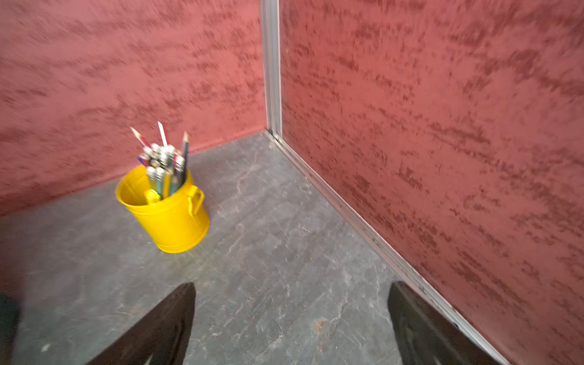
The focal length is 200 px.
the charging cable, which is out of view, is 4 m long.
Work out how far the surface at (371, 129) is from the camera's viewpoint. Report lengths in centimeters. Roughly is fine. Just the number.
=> 35
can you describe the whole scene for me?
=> a yellow bucket holding a bunch of pencils or similar sticks stands on a grey surface, near a corner where two reddish walls meet. pale strips run up the corner and along the bottom of the right wall. two dark, blurry gripper fingers poke in from the bottom edge.
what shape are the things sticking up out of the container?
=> long, thin sticks
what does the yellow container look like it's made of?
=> it looks like painted metal or shiny plastic, but it's hard to be sure which.
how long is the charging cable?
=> the charging cable is 4 m long.
